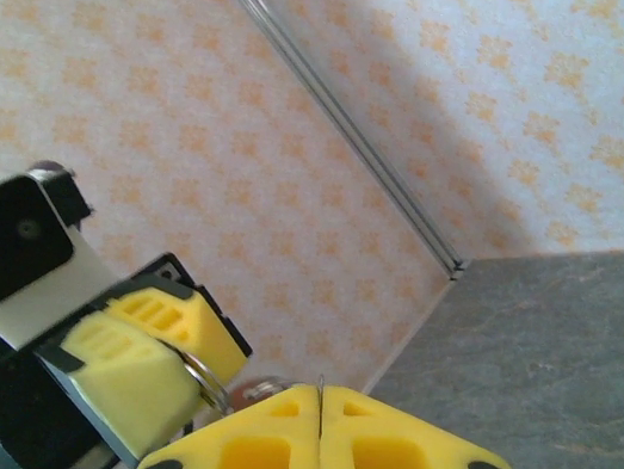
Of the surface at (229, 339) and the surface at (430, 295), which is a longer way from the camera? Answer: surface at (430, 295)
Of the surface at (190, 322) and the surface at (450, 295), which is a longer way from the camera? Answer: surface at (450, 295)
Of the surface at (63, 190) and the surface at (335, 235), which is a longer way from the camera? Answer: surface at (335, 235)
Estimate how far from the lens the surface at (148, 176) is. Answer in m. Leave out the unit. Answer: 0.781
how far between the surface at (63, 190) and the surface at (335, 235)
Answer in m. Leave out the unit. Answer: 0.729
